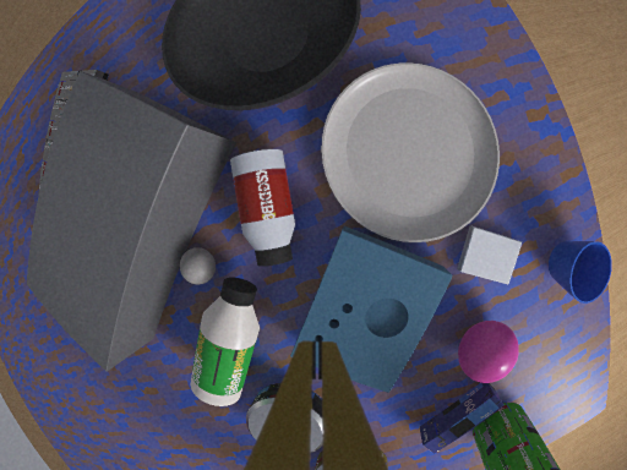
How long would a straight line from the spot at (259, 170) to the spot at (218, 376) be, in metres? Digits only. 0.181
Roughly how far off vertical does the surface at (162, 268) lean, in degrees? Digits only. 0
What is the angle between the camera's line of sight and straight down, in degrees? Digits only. 12
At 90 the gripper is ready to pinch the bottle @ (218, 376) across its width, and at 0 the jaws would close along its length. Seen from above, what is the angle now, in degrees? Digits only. 72
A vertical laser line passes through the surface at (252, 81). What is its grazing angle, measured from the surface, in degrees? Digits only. 61
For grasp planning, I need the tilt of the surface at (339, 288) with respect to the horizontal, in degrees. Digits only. 0
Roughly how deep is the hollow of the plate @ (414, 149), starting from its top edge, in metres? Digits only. 0.012
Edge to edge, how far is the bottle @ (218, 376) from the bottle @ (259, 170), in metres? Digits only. 0.022
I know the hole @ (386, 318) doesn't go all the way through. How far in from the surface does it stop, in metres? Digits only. 0.008
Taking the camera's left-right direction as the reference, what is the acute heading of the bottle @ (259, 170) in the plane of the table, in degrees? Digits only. 80
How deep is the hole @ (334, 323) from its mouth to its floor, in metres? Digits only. 0.013
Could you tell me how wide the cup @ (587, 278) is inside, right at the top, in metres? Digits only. 0.051
